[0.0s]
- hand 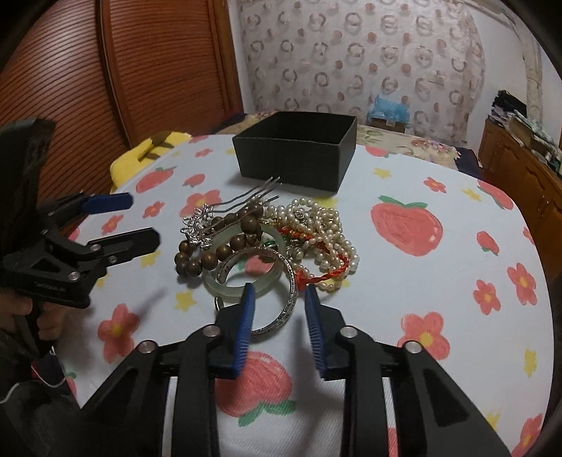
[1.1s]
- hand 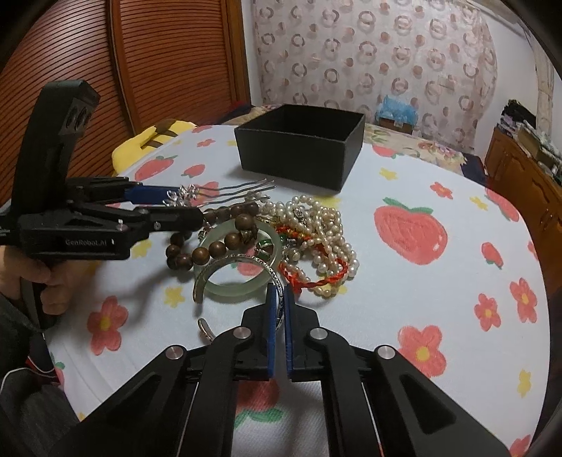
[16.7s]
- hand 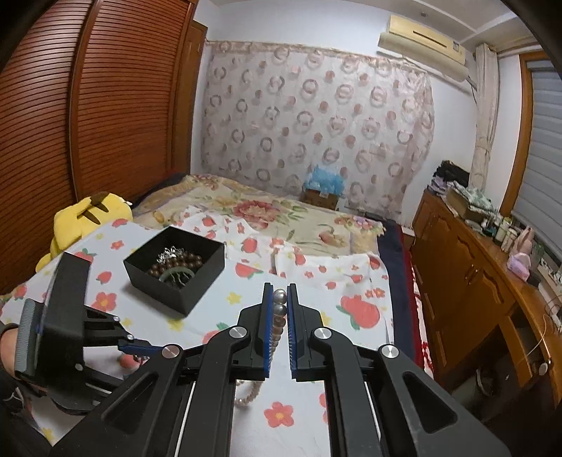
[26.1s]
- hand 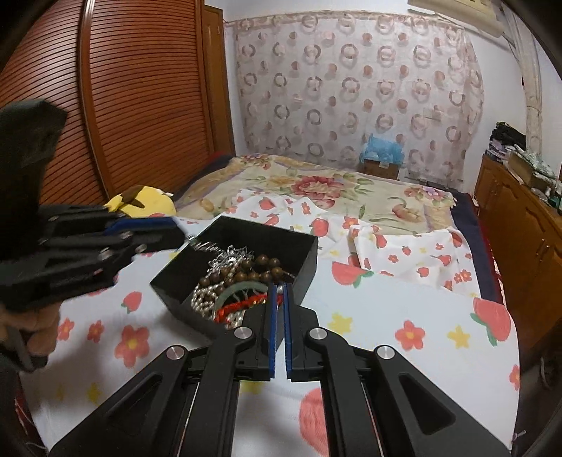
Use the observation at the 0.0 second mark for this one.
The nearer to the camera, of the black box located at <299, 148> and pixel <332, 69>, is the black box located at <299, 148>.
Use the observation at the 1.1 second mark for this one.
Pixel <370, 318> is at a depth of 5.0 inches.
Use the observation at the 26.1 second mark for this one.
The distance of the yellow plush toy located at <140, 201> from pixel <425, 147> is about 79.4 inches.
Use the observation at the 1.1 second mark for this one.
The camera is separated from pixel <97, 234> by 3.2 inches.
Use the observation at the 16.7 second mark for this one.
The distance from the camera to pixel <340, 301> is 14.1 inches.
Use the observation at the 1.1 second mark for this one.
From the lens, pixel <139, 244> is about 7.5 inches away.
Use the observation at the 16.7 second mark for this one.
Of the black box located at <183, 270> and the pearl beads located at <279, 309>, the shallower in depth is the pearl beads.
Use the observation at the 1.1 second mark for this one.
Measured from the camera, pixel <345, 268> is 5.3 inches away.
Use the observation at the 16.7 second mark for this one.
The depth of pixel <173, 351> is 2.5 inches.
